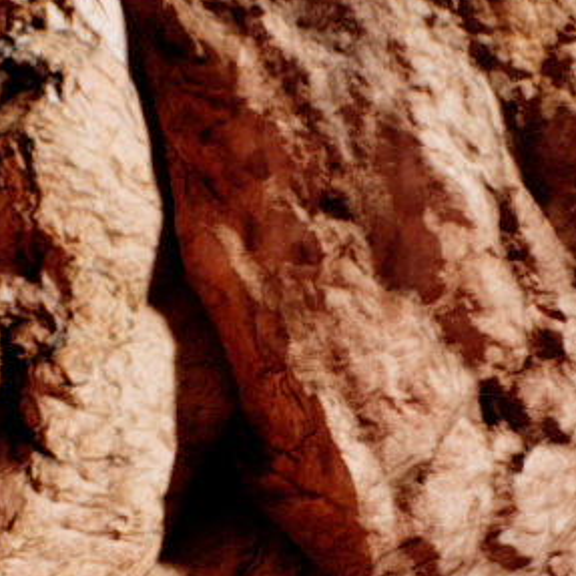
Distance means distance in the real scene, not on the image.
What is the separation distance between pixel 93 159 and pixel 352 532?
3.66 m

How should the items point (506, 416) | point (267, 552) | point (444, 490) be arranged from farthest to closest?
point (267, 552) > point (506, 416) > point (444, 490)

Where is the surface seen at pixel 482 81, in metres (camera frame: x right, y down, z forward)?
(1.61, -1.63, 5.52)

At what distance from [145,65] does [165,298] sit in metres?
2.02

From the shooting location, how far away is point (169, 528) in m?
5.71

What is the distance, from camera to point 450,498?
498cm

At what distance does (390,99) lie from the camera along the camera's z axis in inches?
216

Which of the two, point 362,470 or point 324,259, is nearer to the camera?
point 362,470

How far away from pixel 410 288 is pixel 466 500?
1.82 m

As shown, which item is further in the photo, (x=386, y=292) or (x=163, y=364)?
(x=163, y=364)

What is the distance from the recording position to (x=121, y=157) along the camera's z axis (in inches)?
228

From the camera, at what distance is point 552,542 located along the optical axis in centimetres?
548

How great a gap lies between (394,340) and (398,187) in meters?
1.22

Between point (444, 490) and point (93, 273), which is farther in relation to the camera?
point (93, 273)

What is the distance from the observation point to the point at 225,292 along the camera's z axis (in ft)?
18.9

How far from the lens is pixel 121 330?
228 inches

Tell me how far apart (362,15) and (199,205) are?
204cm

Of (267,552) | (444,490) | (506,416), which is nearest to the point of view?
(444,490)

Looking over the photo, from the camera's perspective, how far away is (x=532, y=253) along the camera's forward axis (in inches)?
206

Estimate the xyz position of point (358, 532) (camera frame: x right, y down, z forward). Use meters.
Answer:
(0.58, 2.03, 5.02)

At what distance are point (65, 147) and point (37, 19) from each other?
1.18m

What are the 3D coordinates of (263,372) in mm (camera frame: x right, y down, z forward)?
(-191, 753, 5568)

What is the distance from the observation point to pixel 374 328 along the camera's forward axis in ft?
17.1
